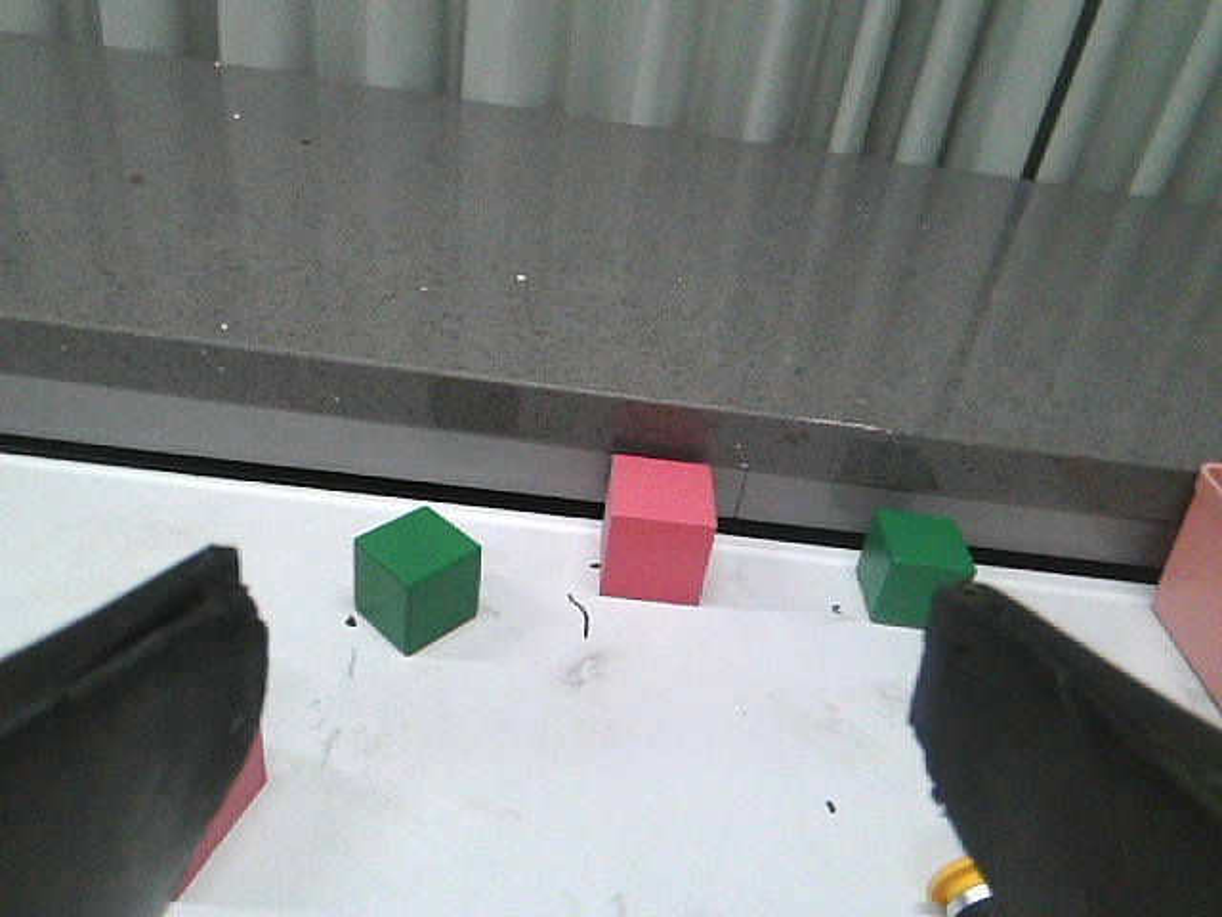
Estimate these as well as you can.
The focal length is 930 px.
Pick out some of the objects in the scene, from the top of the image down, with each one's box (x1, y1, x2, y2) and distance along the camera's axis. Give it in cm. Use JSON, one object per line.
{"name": "red block", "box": [600, 455, 716, 606], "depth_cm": 51.3}
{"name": "green cube", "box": [355, 508, 481, 655], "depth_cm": 46.8}
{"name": "green cube", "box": [855, 510, 976, 629], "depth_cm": 53.3}
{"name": "red block", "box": [174, 732, 267, 900], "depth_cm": 40.2}

